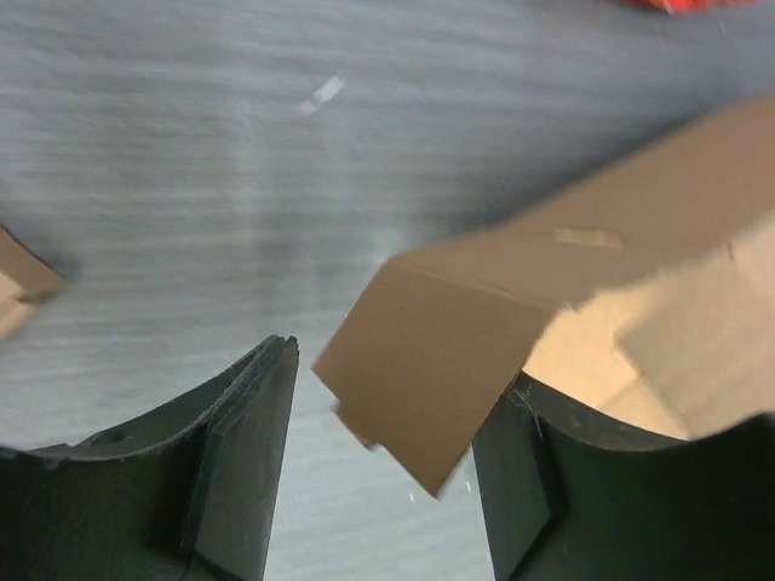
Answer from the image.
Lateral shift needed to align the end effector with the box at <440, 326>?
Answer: 0.7 in right
